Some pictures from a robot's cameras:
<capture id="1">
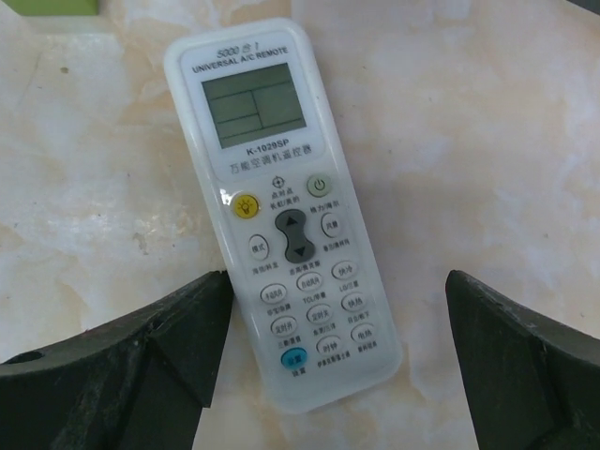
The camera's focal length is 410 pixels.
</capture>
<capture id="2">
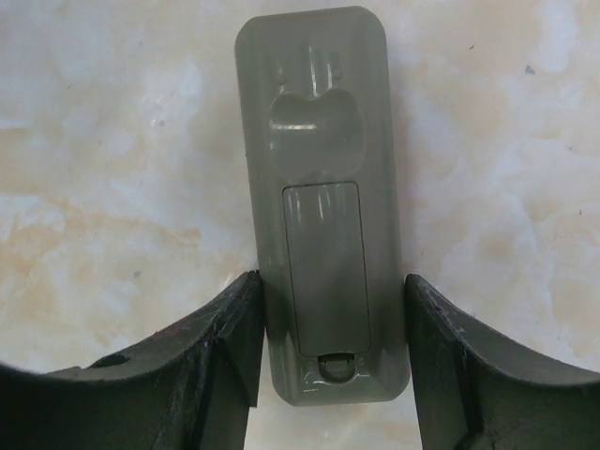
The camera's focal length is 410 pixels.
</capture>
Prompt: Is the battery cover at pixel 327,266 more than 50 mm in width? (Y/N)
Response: N

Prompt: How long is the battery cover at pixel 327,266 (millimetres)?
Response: It's about 55 mm long.

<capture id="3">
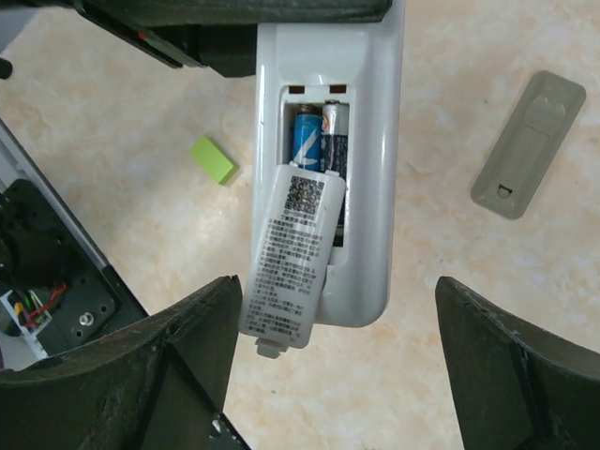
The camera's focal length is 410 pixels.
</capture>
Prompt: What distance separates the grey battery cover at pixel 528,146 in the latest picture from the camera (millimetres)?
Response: The grey battery cover at pixel 528,146 in the latest picture sits about 350 mm away.

